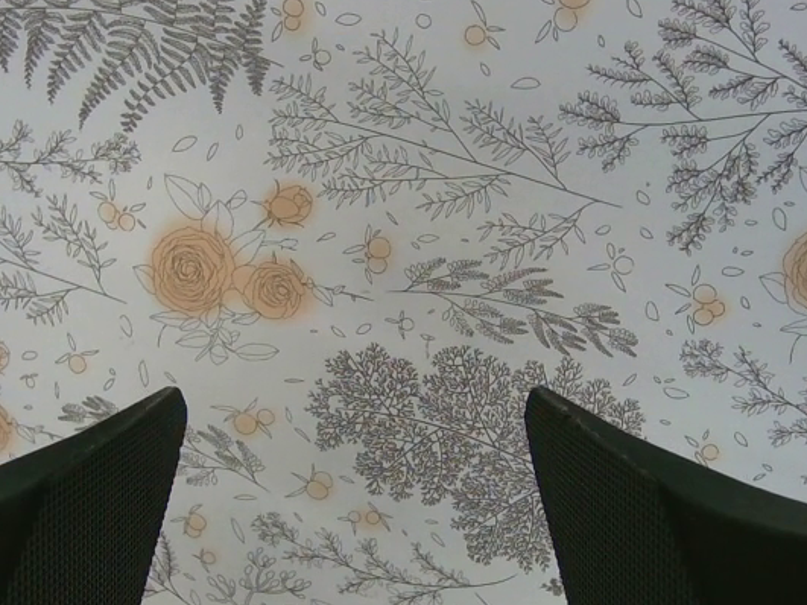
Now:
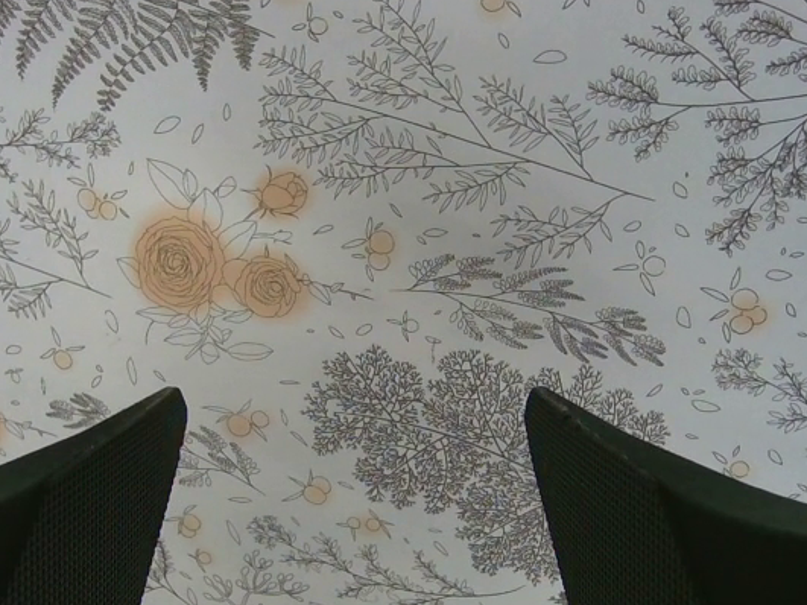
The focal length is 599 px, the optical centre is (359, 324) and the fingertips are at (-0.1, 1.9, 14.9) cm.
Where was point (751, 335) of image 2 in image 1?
[712, 326]
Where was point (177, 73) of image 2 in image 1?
[194, 98]
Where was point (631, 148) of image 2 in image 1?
[599, 161]
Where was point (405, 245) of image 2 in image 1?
[400, 250]
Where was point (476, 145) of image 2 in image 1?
[463, 159]
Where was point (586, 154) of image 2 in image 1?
[560, 167]
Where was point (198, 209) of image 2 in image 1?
[211, 219]
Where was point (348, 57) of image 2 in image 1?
[349, 83]
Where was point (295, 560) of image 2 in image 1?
[297, 556]
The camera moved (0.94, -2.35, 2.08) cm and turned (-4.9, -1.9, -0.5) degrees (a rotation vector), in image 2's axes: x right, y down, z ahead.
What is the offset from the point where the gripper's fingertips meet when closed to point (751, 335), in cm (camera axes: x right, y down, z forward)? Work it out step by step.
Match in image 1: (712, 326)
Lens distortion: small
With the camera's turn undone = (712, 326) rotated by (4.9, 1.9, 0.5) degrees = (741, 277)
Disparity in y = 277 - 335 = -58 px
Pixels from centre = 277 - 324 = -47 px
Depth = (focal length × move down - pixels from centre × move ahead) / disparity = (599 × (-2.35) - (-47) × 2.08) / (-58) = (-1407.65 - (-97.76)) / (-58) = -1309.89 / (-58) = 22.6 cm
Right of the camera ≈ 15.0 cm
Down from the camera ≈ 0.4 cm
Offset = (right, down, depth) - fingertips = (15.0, 0.4, 22.6) - (-0.1, 1.9, 14.9) = (15.1, -1.5, 7.7) cm
Would the fingertips close on that exact spot? no
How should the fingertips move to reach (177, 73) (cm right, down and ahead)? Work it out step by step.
Match in image 1: (194, 98)
Lens distortion: small
With the camera's turn undone = (194, 98) rotated by (4.9, 1.9, 0.5) degrees = (212, 38)
Disparity in x = 212 - 177 = 35 px
Pixels from centre = 212 - 359 = -147 px
Depth = (focal length × move right - pixels from centre × move ahead) / disparity = (599 × 0.94 - (-147) × 2.08) / 35 = (563.06 - (-305.76)) / 35 = 868.82 / 35 = 24.8 cm
Right of the camera = (x - centre x) × depth / focal length = (177 - 359) × 24.8 / 599 = -7.5 cm
Down from the camera = (y - centre y) × depth / focal length = (73 - 324) × 24.8 / 599 = -10.4 cm
Offset = (right, down, depth) - fingertips = (-7.5, -10.4, 24.8) - (-0.1, 1.9, 14.9) = (-7.4, -12.3, 9.9) cm
Would the fingertips close on that exact spot? no
